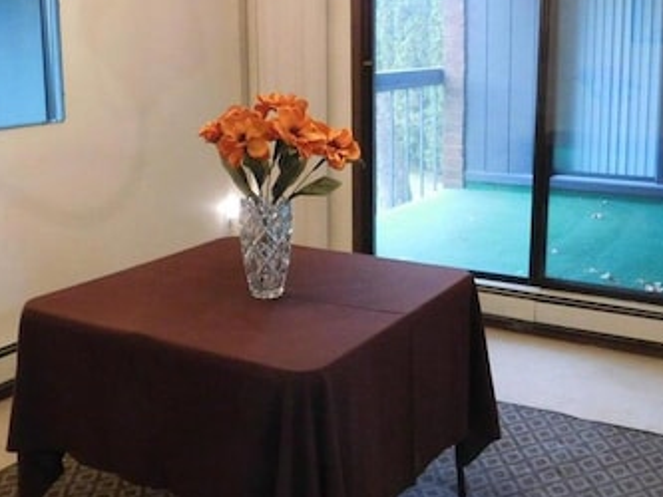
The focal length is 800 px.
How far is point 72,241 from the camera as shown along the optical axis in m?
3.50

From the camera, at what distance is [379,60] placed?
13.9 feet

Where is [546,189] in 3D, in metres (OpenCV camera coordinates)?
(1.05, -0.29, 3.91)

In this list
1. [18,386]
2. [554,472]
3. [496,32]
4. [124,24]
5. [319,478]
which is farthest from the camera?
[496,32]

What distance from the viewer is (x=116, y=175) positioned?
12.1 ft

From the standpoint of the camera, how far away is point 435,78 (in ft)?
15.0

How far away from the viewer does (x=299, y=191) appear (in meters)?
2.09

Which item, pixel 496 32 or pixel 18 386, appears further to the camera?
pixel 496 32

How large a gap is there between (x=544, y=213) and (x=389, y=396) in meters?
2.28

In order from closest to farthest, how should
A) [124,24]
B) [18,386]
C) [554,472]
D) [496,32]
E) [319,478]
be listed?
[319,478] → [18,386] → [554,472] → [124,24] → [496,32]

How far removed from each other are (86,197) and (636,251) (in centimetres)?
262

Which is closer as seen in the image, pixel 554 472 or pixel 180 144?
pixel 554 472

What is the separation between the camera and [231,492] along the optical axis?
177 cm

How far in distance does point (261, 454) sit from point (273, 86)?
9.42ft

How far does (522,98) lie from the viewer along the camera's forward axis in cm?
412

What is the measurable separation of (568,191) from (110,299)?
2.58 m

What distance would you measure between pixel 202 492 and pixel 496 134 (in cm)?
310

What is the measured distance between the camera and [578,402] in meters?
3.19

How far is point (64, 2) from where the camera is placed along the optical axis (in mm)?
3296

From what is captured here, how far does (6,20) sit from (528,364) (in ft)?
8.48

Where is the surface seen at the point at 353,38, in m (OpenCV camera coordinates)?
(0.11, -1.09, 4.10)

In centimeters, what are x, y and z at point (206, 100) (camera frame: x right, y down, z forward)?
(-66, -78, 417)

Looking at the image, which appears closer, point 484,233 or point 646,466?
point 646,466
